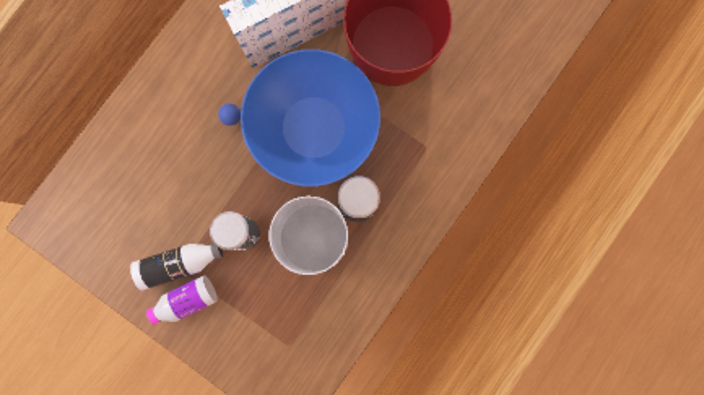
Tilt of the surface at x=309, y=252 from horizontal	0°
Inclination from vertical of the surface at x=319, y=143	90°
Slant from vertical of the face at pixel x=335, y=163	43°
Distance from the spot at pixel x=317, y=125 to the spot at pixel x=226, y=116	0.174 m
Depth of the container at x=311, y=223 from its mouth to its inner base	0.130 m
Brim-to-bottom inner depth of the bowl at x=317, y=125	0.078 m
